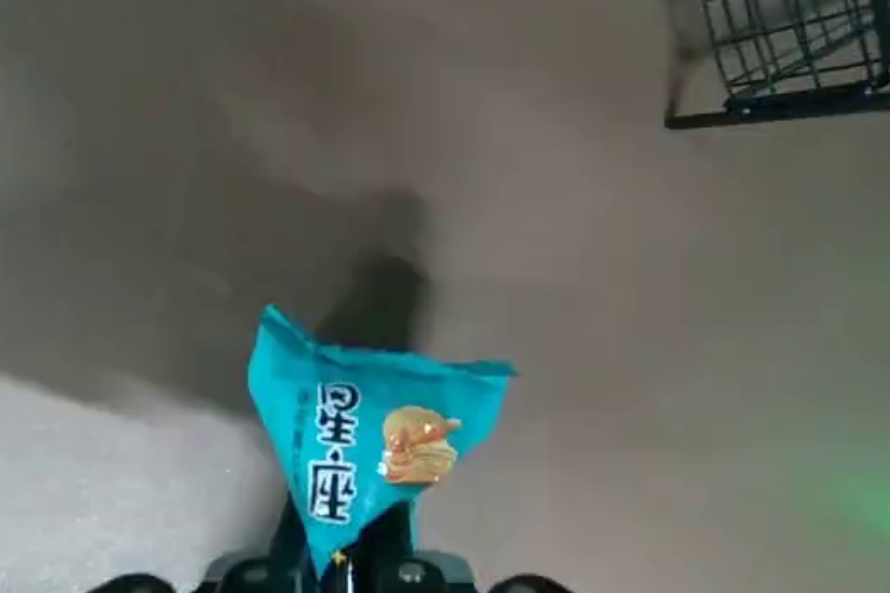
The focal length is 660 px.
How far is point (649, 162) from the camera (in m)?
0.203
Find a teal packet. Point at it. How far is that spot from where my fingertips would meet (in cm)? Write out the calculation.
Where the fingertips would meet: at (351, 517), depth: about 15.6 cm
Teal packet: at (369, 427), depth: about 12.5 cm
Forward = object depth - fingertip depth = 12.5 - 15.6 = -3.1 cm
Right of the fingertips: about 0.5 cm
Down from the fingertips: about -2.8 cm
Total distance = sqrt(forward^2 + right^2 + down^2) = sqrt((-3.1)^2 + 0.5^2 + (-2.8)^2) = 4.2 cm
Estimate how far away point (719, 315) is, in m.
0.224
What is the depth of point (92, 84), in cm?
14.1
